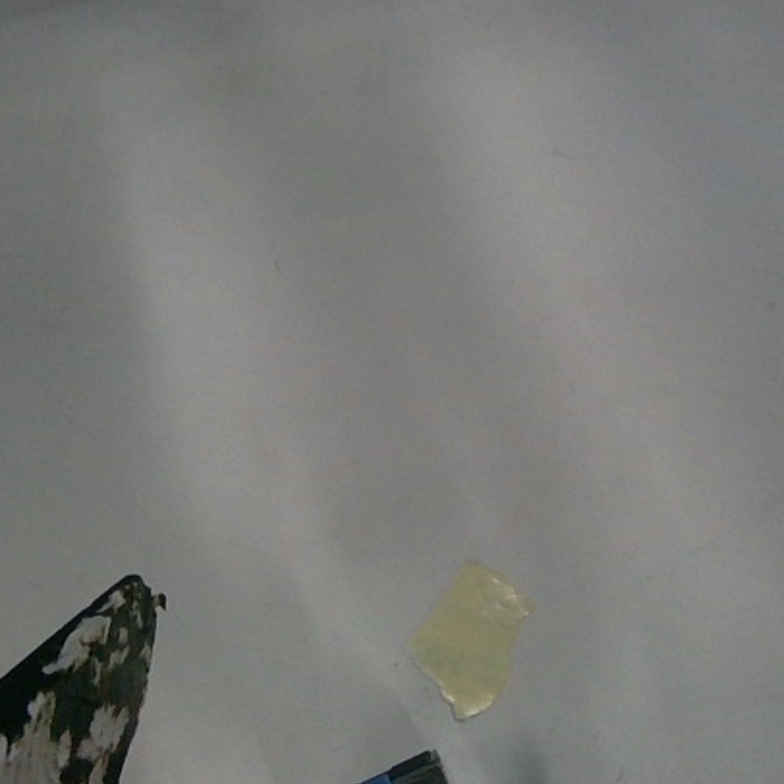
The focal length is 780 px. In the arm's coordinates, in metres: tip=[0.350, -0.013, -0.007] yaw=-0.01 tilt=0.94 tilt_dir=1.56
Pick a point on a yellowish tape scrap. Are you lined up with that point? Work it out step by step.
Yellowish tape scrap: at (472, 638)
Where the gripper would land if it went straight down: (457, 673)
Error right in the image: about 0.005 m
Error up in the image: about 0.008 m
Image right, in the arm's axes = (cos(yaw), sin(yaw)) = (cos(-0.01), sin(-0.01)) = (1.000, -0.010)
Image up, in the arm's axes = (-sin(yaw), cos(yaw)) = (0.010, 1.000)
Move = error right * image right + error up * image up = 0.005 * (1.000, -0.010) + 0.008 * (0.010, 1.000) = (0.005, 0.008) m
Goal = tip + move = (0.350, -0.013) + (0.005, 0.008) = (0.355, -0.005) m
Distance to move = sqrt(0.005^2 + 0.008^2) = 0.009 m
Lined up (within 0.02 m)? 0.009 < 0.02, so yes
